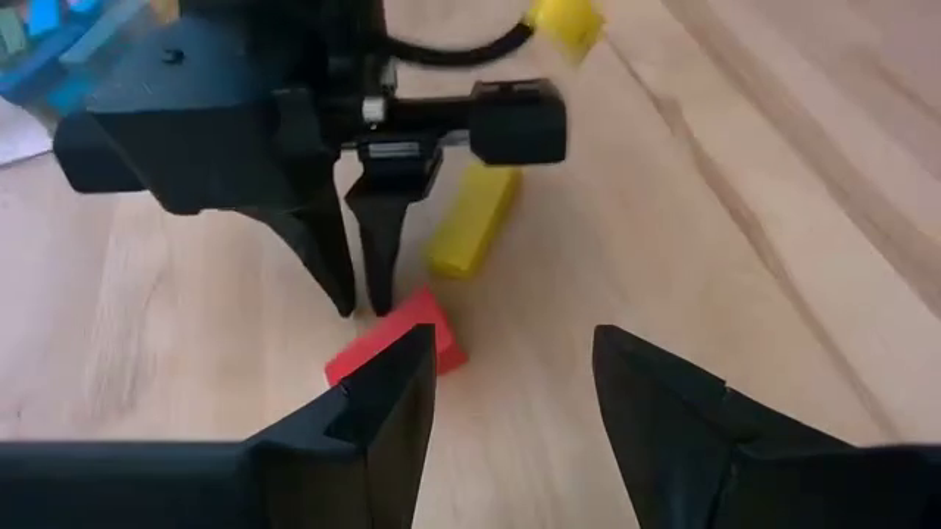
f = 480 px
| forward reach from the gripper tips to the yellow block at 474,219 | 5 in. |
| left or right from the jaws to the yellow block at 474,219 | Left. |
